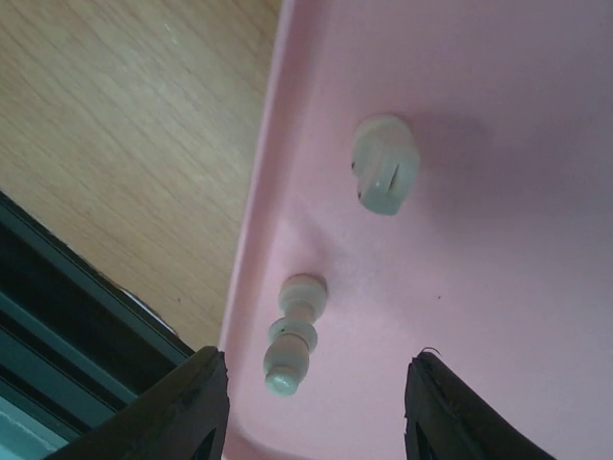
Tell me the distance between the camera and the point at (119, 43). Answer in a sentence.
In this image, the depth of the point at (119, 43) is roughly 0.116m.

what is distance of the point at (557, 171) to the camera
Answer in a sentence.
Measured from the camera, the point at (557, 171) is 0.114m away.

Is the point at (237, 420) nearer to the camera than the point at (496, 250), or the other way round? Answer in a sentence.
Measured from the camera, the closer of the point at (496, 250) and the point at (237, 420) is the point at (496, 250).

From this vantage point, how far off is the point at (215, 70)? Answer in a sentence.
The distance between the lens and the point at (215, 70) is 0.116m.

What distance separates the point at (388, 323) from the camera? Answer in a sentence.
The range from the camera to the point at (388, 323) is 0.144m.

